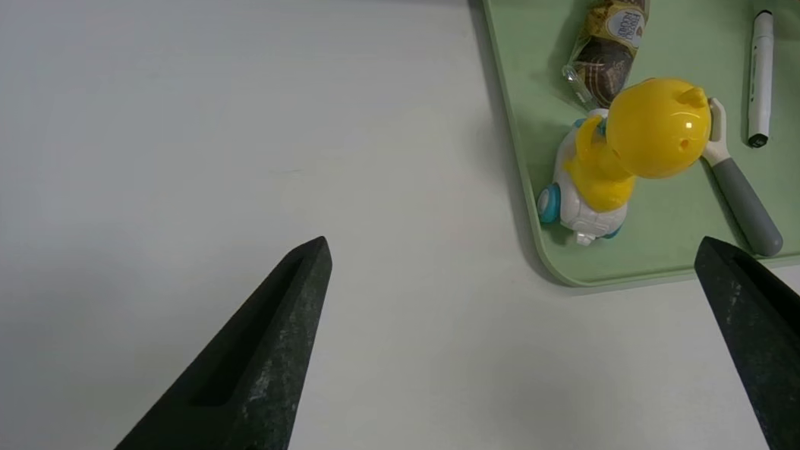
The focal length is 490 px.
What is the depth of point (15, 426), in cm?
21.9
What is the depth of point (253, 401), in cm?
7.6
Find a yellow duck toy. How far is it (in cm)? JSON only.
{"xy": [641, 138], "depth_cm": 25.2}
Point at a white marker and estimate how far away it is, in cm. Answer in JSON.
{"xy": [763, 39], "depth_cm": 45.8}
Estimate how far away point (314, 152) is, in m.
0.30
